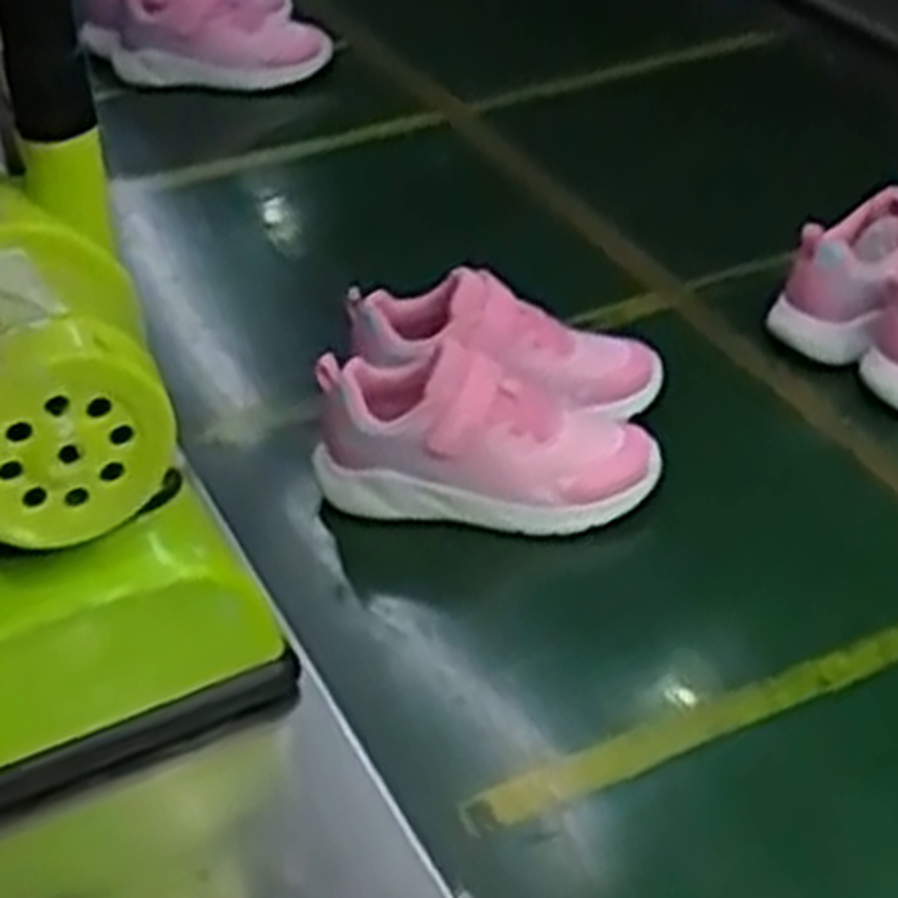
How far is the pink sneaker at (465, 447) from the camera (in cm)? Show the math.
Edges: (320, 419), (662, 454)
Real size across the line of sight ≈ 19.8 cm
Apparent size = √((662 - 320)² + (454 - 419)²) = 344 px
Focal length ≈ 1550 px
Distance from the camera = focal length × real size / apparent size = 1550 × 19.8 / 344 = 89.2 cm
